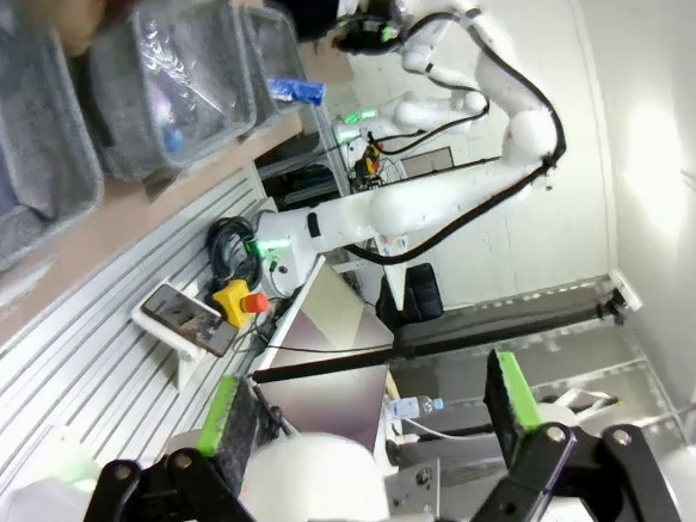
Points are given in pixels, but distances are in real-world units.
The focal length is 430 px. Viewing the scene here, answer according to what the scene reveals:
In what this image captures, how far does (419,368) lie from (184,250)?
136.11 inches

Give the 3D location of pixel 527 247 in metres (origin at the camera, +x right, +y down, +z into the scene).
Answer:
(1.691, -0.123, 3.841)

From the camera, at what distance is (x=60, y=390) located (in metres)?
0.434

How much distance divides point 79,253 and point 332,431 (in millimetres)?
689

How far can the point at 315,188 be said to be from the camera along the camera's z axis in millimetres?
2657

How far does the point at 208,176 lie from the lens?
63.4 centimetres

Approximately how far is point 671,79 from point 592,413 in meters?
1.871

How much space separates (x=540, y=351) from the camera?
3398 mm

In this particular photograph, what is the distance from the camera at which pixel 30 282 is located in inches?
10.23

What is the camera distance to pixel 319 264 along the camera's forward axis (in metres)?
1.276

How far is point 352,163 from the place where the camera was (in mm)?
2086

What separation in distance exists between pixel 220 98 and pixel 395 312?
2.221m

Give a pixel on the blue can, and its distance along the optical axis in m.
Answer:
(296, 87), 0.843 m

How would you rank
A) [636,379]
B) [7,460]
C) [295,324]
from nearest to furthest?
[7,460] < [295,324] < [636,379]

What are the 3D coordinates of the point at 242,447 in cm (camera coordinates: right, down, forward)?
(-3.1, 5.5, 11.8)

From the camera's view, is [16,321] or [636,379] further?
[636,379]

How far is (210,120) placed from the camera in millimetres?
610

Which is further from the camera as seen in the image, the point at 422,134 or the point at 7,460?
the point at 422,134
